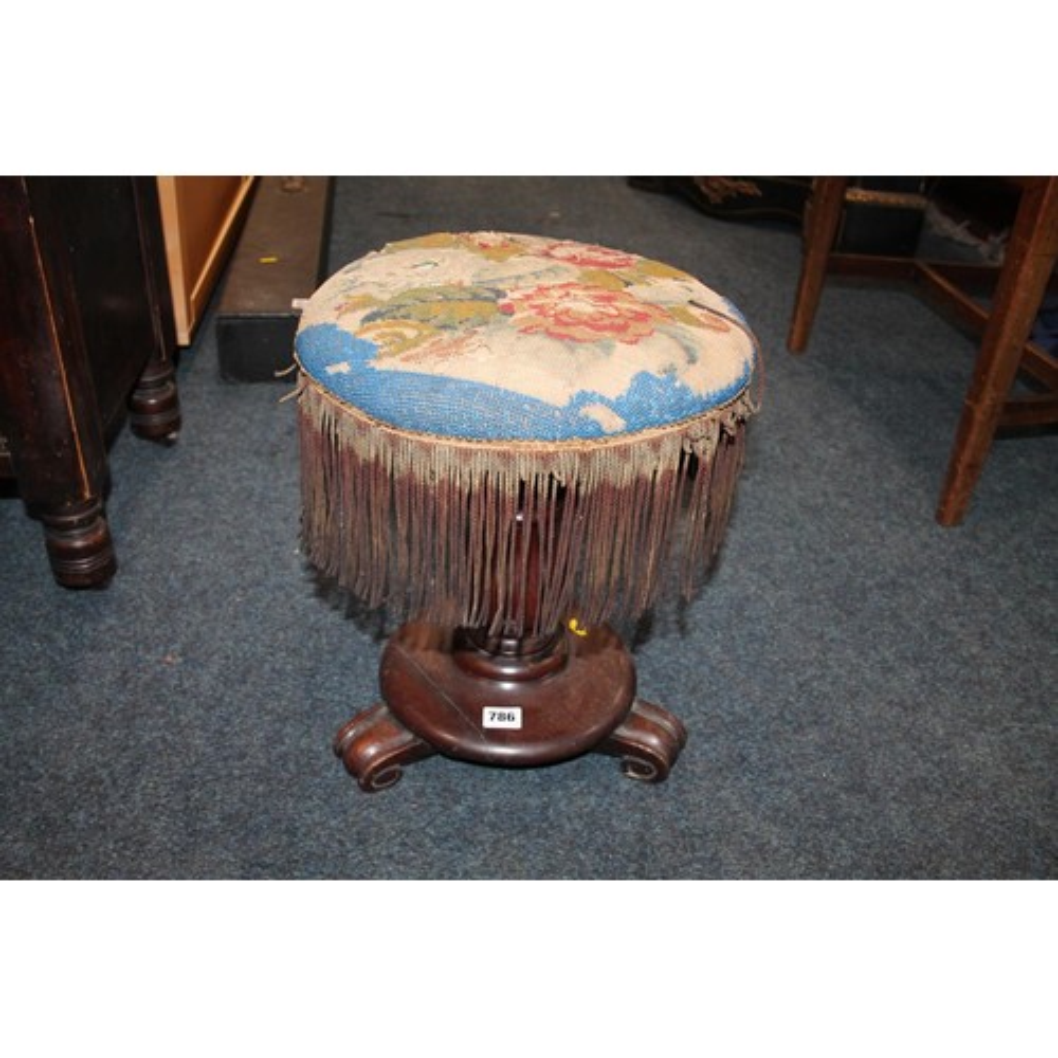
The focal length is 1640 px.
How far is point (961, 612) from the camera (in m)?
1.796
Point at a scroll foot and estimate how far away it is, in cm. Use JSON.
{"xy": [377, 748], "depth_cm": 148.3}
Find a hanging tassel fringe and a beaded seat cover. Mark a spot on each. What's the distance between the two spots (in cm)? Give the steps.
Hanging tassel fringe: pixel (515, 517), depth ≈ 125.9 cm
Beaded seat cover: pixel (515, 424), depth ≈ 119.6 cm
Difference in the image plane ≈ 6.8 cm
Depth difference = 125.9 - 119.6 = 6.3 cm
Total distance = √(difference in the image plane² + depth difference²) = √(6.8² + 6.3²) = 9.3 cm
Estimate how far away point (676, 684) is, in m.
1.663
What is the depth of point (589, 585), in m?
1.309
